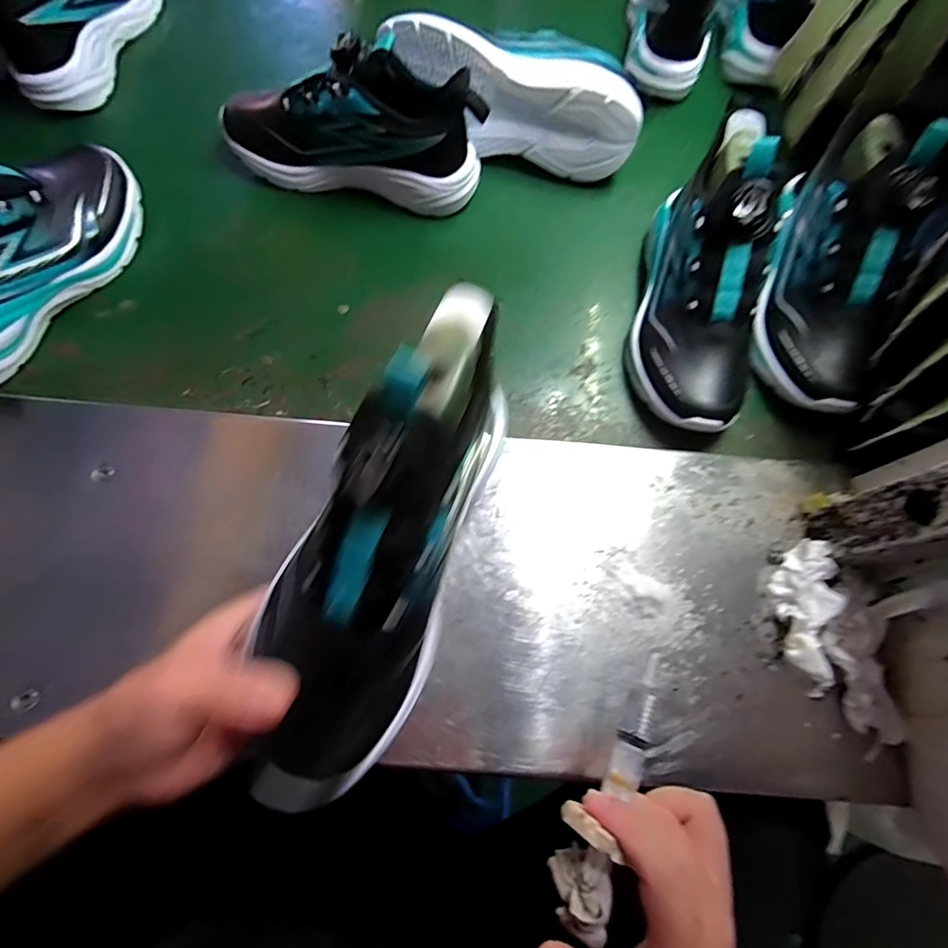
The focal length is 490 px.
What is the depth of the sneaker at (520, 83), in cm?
48.9
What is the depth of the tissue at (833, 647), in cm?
33.5
